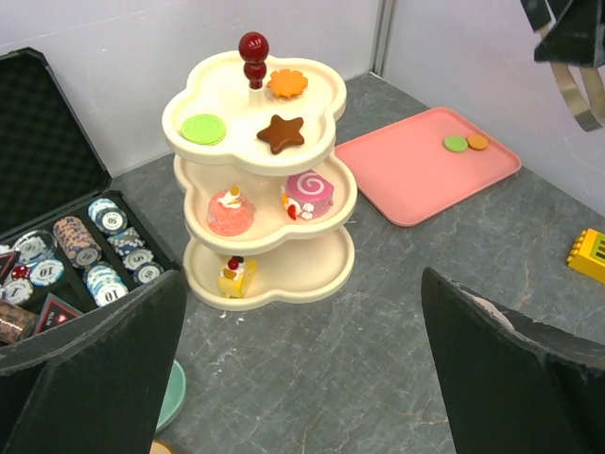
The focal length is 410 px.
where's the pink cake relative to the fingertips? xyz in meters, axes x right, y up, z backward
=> (-0.085, 0.037, -0.321)
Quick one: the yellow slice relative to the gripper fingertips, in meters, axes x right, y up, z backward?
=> (-0.089, -0.045, -0.386)
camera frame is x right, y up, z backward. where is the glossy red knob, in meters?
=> (-0.050, 0.170, -0.379)
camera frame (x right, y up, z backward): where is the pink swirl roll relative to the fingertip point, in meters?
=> (0.004, 0.058, -0.331)
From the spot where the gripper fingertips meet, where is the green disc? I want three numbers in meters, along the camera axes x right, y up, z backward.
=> (-0.104, 0.119, -0.266)
